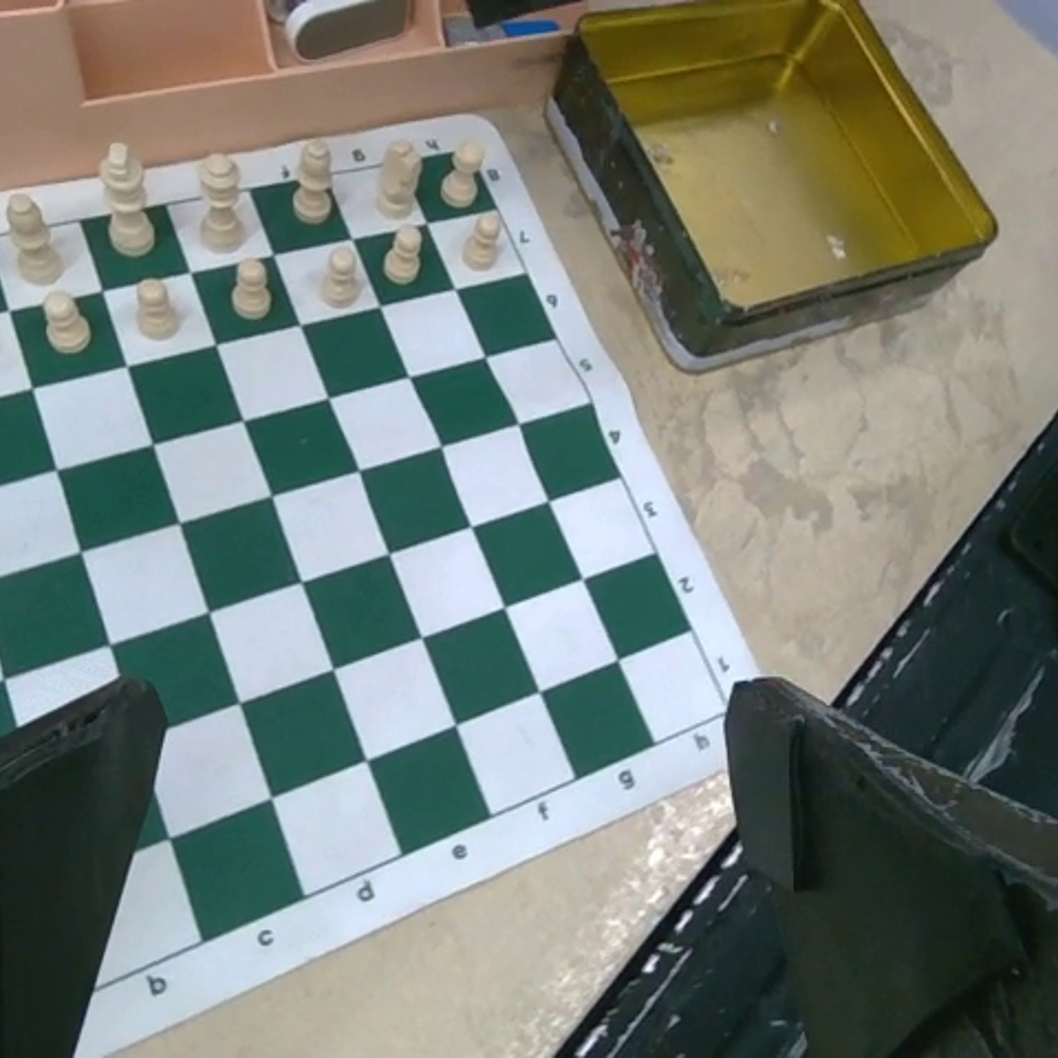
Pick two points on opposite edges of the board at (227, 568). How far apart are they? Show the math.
True size ~ 33.2 cm
Opposite edges: (51, 185), (389, 920)
Size in pixels = sqrt((389 - 51)**2 + (920 - 185)**2) = 809 px
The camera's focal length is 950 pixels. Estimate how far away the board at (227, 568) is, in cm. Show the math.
Distance = focal length * true size / size in pixels = 950 * 33.2 / 809 = 39.0 cm
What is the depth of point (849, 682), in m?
0.418
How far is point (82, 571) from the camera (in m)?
0.353
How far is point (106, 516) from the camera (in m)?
0.362
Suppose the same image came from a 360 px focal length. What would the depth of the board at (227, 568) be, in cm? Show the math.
Distance = focal length * true size / size in pixels = 360 * 33.2 / 809 = 14.8 cm
